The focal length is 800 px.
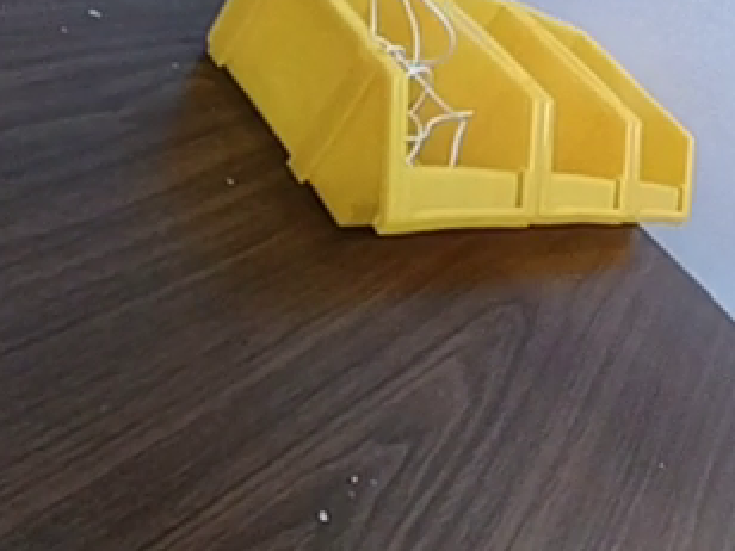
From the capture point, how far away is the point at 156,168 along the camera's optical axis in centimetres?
32.6

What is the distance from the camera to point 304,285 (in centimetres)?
32.2

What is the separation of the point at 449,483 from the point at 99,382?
0.132 m

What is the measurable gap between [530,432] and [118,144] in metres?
0.214

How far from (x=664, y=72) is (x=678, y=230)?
13.3 centimetres

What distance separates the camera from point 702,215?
0.644 m

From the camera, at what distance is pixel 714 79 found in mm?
607

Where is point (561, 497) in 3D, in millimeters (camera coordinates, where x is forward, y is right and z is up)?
(317, 82, -90)

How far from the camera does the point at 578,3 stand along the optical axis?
0.645 meters

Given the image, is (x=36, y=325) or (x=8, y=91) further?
(x=8, y=91)

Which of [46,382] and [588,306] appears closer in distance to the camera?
[46,382]

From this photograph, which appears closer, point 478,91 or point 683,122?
point 478,91

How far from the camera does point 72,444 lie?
21.3cm

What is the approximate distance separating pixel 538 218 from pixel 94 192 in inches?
9.36

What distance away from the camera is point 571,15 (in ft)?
2.137

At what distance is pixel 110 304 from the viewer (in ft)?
0.846

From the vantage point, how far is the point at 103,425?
0.223m

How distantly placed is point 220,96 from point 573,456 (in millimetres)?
245

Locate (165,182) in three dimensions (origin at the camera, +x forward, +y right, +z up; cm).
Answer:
(32.1, -8.2, 3.9)

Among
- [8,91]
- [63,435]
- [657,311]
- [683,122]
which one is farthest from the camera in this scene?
[683,122]

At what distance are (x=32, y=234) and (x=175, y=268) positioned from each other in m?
0.055

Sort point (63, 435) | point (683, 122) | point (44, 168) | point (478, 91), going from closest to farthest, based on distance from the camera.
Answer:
point (63, 435) → point (44, 168) → point (478, 91) → point (683, 122)

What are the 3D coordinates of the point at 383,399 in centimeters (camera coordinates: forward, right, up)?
(30.0, 0.6, -4.7)
